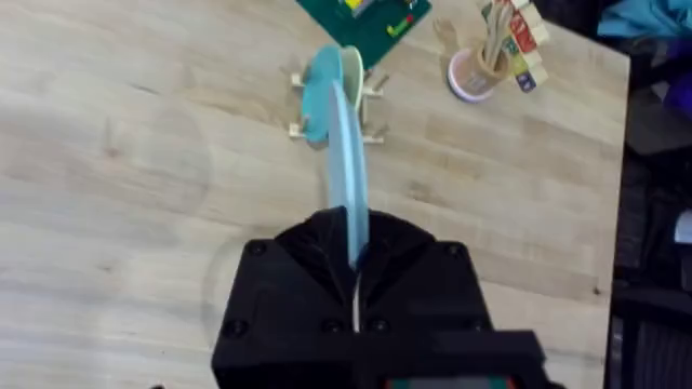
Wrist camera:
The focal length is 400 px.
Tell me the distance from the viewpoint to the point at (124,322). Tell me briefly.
It's 43.0 centimeters away.
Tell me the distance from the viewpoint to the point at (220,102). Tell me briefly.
It's 49.0 centimeters away.
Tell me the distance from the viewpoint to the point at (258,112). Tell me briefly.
It's 50.3 centimeters away.
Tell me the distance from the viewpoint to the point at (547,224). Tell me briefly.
It's 61.4 centimeters away.
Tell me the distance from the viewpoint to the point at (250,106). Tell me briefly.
It's 50.1 centimeters away.
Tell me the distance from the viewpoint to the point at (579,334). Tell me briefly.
It's 60.4 centimeters away.
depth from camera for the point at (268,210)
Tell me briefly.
Somewhere near 49.1 centimeters.
